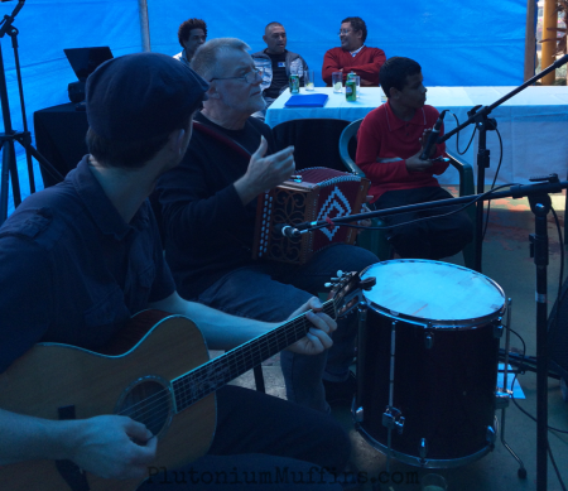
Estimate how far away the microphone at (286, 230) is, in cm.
162.4
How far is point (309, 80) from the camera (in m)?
5.500
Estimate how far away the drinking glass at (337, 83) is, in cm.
493.2
